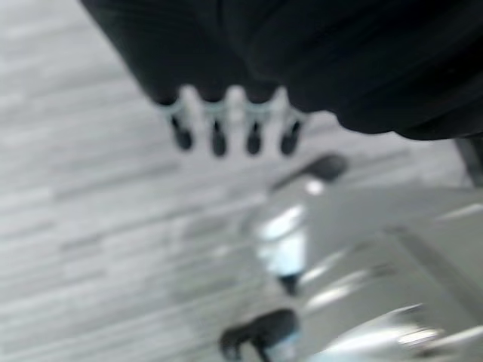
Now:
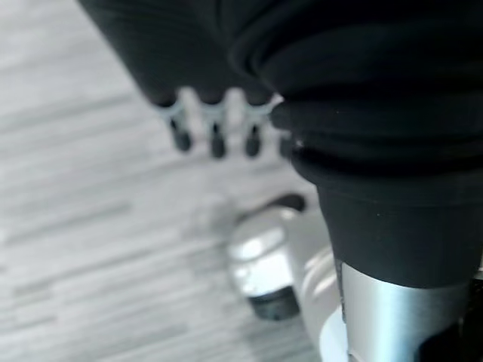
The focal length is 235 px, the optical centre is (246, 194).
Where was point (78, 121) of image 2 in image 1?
[128, 84]
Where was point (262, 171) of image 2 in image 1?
[302, 137]
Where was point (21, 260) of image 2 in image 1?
[69, 216]
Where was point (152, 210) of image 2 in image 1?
[200, 170]
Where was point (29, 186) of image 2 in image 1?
[78, 144]
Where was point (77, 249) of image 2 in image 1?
[127, 205]
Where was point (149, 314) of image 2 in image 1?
[197, 269]
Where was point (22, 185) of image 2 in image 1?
[70, 143]
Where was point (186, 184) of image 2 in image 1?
[232, 147]
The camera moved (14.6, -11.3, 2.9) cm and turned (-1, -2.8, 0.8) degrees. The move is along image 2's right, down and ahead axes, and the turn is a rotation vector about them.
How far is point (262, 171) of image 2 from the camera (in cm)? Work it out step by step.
In image 1: (302, 137)
Lens distortion: small
Without the rotation = (302, 137) rotated by (1, 2.8, -0.8) degrees = (314, 131)
Shift in x = 314 - 262 = 52 px
Pixels from centre = 314 - 246 = 68 px
Depth = (focal length × move right - pixels from centre × move ahead) / shift = (235 × 14.6 - 68 × 2.9) / 52 = (3431 - 197.2) / 52 = 3233.8 / 52 = 62.2 cm
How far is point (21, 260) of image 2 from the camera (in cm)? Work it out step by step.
In image 1: (69, 216)
Lens distortion: small
Without the rotation = (69, 216) rotated by (1, 2.8, -0.8) degrees = (87, 213)
Shift in x = 87 - 21 = 66 px
Pixels from centre = 87 - 246 = -159 px
Depth = (focal length × move right - pixels from centre × move ahead) / shift = (235 × 14.6 - (-159) × 2.9) / 66 = (3431 - (-461.1)) / 66 = 3892.1 / 66 = 59.0 cm
